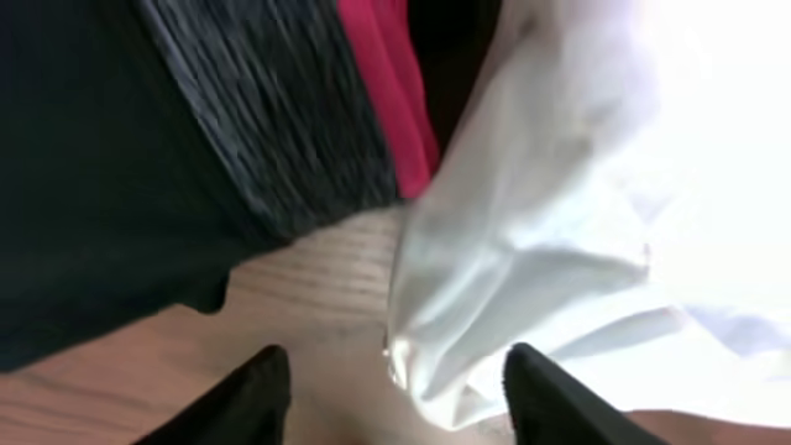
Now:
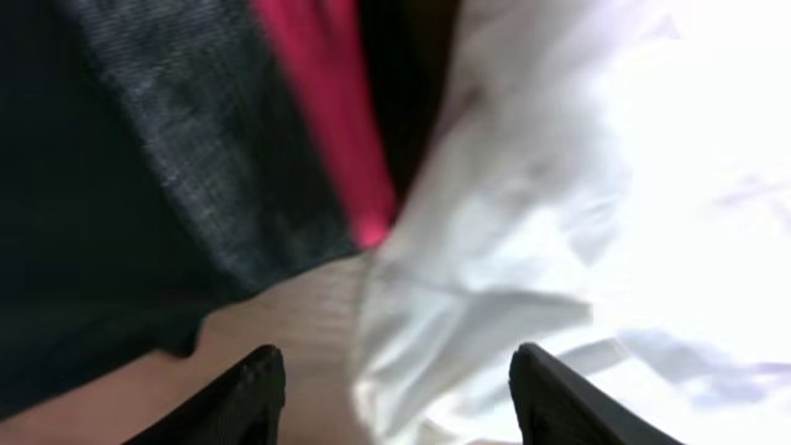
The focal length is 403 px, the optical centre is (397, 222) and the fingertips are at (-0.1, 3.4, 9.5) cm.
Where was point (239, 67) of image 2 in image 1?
out of view
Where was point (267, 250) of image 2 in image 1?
[298, 193]
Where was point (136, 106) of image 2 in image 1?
[155, 19]
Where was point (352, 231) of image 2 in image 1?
[393, 174]
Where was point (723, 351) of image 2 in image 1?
out of view
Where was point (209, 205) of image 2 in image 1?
[236, 138]
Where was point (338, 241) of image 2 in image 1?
[376, 185]
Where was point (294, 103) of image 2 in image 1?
[331, 21]
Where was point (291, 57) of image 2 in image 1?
out of view
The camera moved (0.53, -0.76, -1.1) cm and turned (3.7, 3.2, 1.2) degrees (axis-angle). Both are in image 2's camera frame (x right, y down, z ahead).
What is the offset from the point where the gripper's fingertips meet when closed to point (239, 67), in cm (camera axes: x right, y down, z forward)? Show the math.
In image 1: out of view, so can't triangulate
Depth by eye ≈ 9.0 cm
Right of the camera = (x - centre x) · depth / focal length = (239 - 397) · 9.0 / 403 = -3.5 cm
Down from the camera = (y - centre y) · depth / focal length = (67 - 222) · 9.0 / 403 = -3.5 cm
From the fingertips = (right, down, depth) - fingertips = (-3.5, -3.5, 9.0) - (-0.1, 3.4, 9.5) = (-3.4, -6.9, -0.5) cm
Would closing now pinch that exact spot? no
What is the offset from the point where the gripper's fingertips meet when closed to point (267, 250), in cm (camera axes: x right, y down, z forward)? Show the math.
In image 1: (298, 193)
Lens distortion: small
Without the rotation = (298, 193) rotated by (-3.7, -3.2, -1.2) degrees = (274, 221)
Disparity in y = 221 - 250 = -29 px
Pixels from centre = 221 - 222 = -1 px
Depth = (focal length · move down - pixels from centre · move ahead) / disparity = (403 · (-0.76) - (-1) · (-1.1)) / (-29) = (-306.28 - 1.1) / (-29) = -307.38 / (-29) = 10.6 cm
Right of the camera = (x - centre x) · depth / focal length = (267 - 397) · 10.6 / 403 = -3.4 cm
Down from the camera = (y - centre y) · depth / focal length = (250 - 222) · 10.6 / 403 = 0.7 cm
From the fingertips = (right, down, depth) - fingertips = (-3.4, 0.7, 10.6) - (-0.1, 3.4, 9.5) = (-3.3, -2.7, 1.1) cm
Would closing now pinch that exact spot? no
